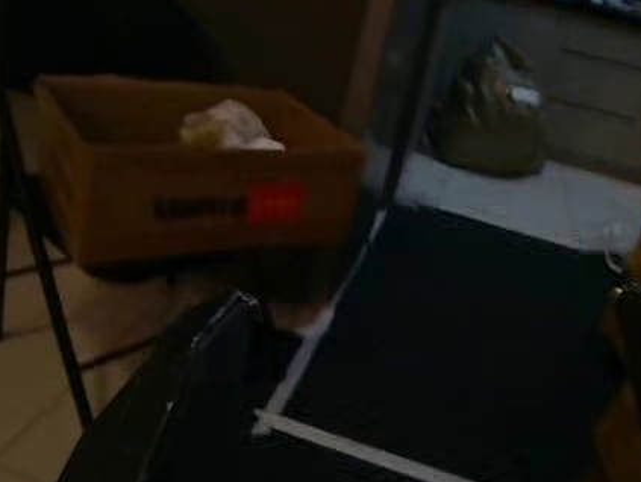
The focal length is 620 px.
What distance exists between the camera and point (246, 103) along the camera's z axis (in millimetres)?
1181

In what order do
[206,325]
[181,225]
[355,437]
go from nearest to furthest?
[206,325] → [181,225] → [355,437]

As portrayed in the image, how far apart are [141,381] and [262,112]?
1.156 metres

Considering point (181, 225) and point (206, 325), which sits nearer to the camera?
point (206, 325)

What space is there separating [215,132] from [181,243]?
0.621ft

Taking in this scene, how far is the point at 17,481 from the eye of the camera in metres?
1.027

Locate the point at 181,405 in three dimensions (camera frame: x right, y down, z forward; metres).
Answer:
(-0.017, 0.021, 0.080)

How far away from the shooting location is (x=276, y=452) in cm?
112.3

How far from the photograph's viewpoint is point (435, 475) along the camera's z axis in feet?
3.660

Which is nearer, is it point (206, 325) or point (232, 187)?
point (206, 325)

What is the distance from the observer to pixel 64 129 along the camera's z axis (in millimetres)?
865

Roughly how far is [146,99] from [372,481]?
770 mm

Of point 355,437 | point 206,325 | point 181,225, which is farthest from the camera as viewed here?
point 355,437

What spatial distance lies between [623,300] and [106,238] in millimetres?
849

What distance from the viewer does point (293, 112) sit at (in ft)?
3.921

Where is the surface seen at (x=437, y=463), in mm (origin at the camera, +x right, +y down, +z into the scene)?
(220, 416, 1145)

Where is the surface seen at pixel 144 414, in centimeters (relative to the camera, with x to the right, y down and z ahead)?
(-2.1, 2.1, 7.9)

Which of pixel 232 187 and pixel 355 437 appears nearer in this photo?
pixel 232 187

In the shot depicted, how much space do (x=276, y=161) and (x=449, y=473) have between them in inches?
25.75

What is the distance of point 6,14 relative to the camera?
989mm

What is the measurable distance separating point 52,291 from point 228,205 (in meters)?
0.330

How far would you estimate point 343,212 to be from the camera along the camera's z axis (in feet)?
3.413

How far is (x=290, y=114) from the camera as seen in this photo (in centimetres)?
120.4
